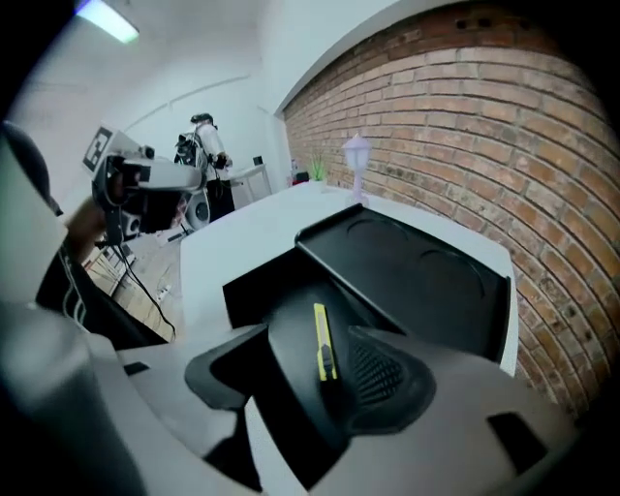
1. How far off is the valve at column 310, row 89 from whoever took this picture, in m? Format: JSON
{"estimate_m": null}
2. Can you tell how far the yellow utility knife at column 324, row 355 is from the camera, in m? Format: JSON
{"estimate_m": 0.129}
